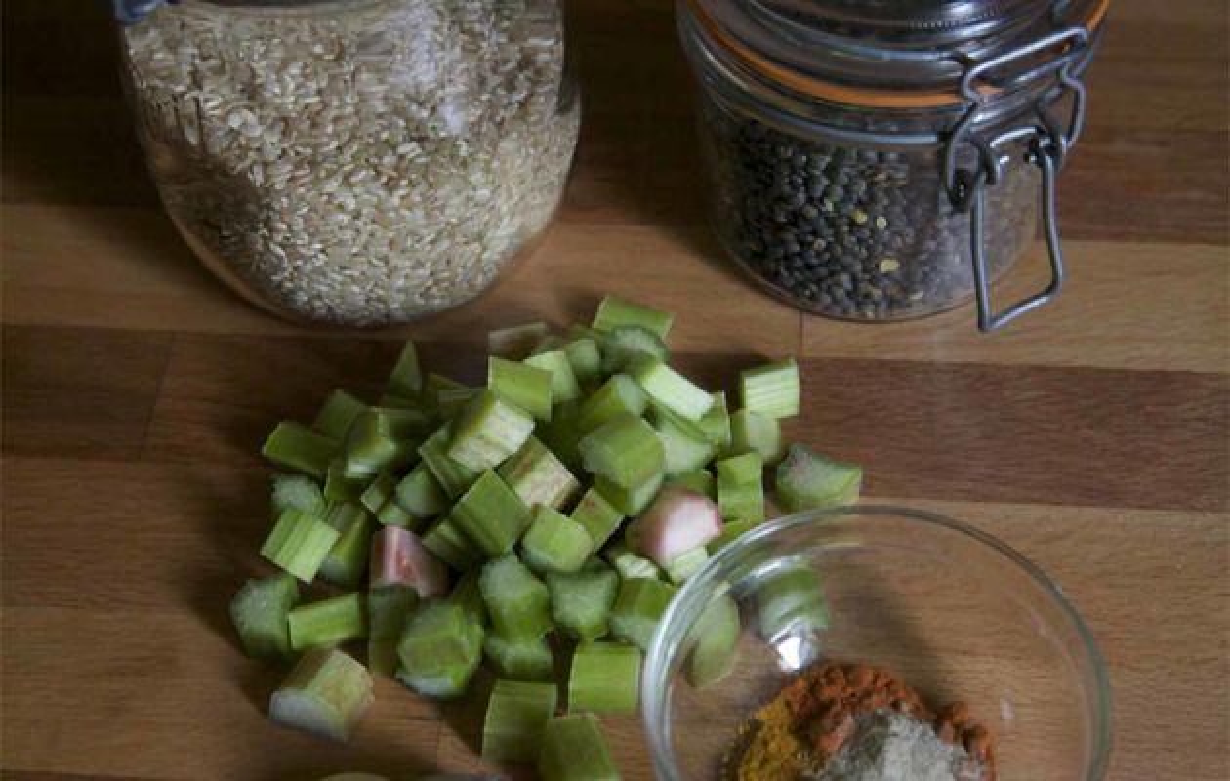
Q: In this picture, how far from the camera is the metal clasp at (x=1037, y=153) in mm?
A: 614 mm
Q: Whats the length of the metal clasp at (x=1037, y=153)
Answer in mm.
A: 70 mm
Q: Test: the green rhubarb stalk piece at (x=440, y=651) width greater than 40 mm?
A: No
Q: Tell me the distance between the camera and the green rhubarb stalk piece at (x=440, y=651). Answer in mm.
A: 615 mm
